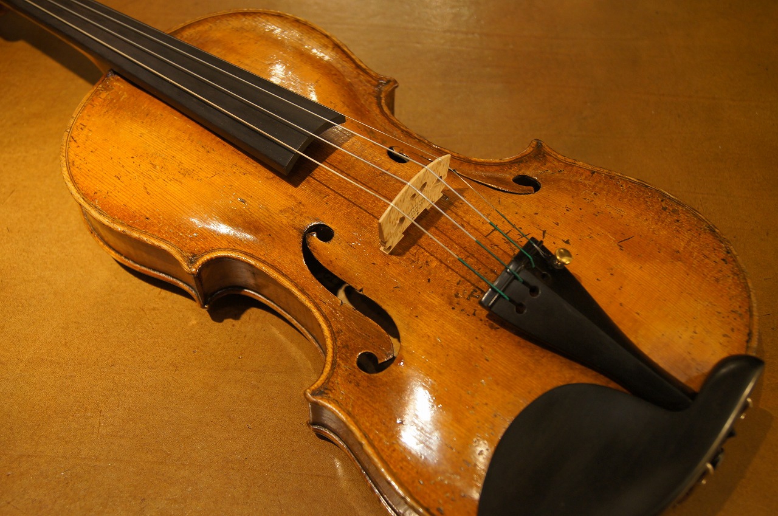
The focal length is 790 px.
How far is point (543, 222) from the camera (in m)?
0.293
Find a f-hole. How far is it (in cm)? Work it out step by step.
Pixel: (349, 299)
Endpoints: (307, 229), (389, 364)
Size in pixels = sqrt((389 - 307)^2 + (364 - 229)^2) = 158 px
True size: about 6.3 cm
Depth = focal length * true size / size in pixels = 790 * 6.3 / 158 = 31.5 cm
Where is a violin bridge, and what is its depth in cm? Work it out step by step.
Pixel: (413, 202)
Endpoints: (380, 248), (449, 155)
Size in pixels = sqrt((449 - 380)^2 + (248 - 155)^2) = 116 px
True size: about 4.2 cm
Depth = focal length * true size / size in pixels = 790 * 4.2 / 116 = 28.6 cm
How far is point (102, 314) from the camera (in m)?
0.344
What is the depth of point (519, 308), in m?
0.266
